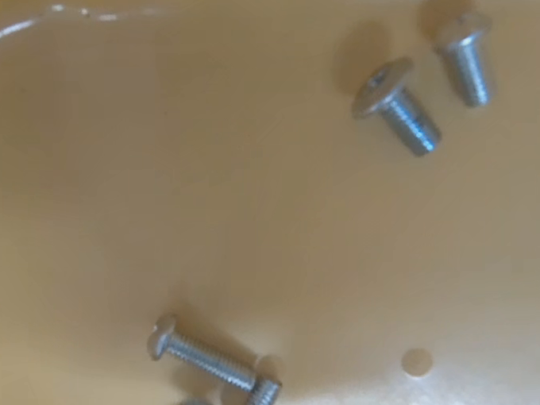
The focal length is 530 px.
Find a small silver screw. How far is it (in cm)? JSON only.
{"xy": [170, 341], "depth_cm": 11.3}
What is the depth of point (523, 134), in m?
0.091
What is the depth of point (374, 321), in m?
0.106
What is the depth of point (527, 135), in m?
0.091
